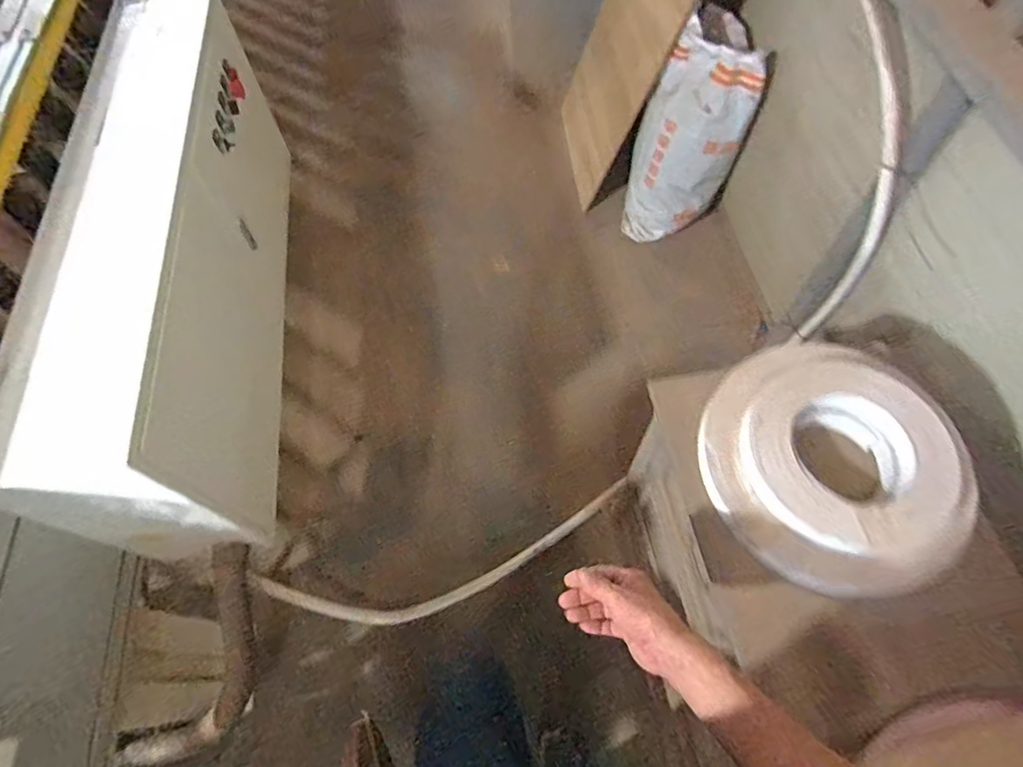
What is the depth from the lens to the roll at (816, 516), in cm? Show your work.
Edges: (699, 468), (974, 470)
True size parallel to the image plane ≈ 38.6 cm
Size in the image = √((974 - 699)² + (470 - 468)²) = 275 px
Focal length ≈ 550 px
Distance from the camera = focal length × true size / size in the image = 550 × 38.6 / 275 = 77.2 cm
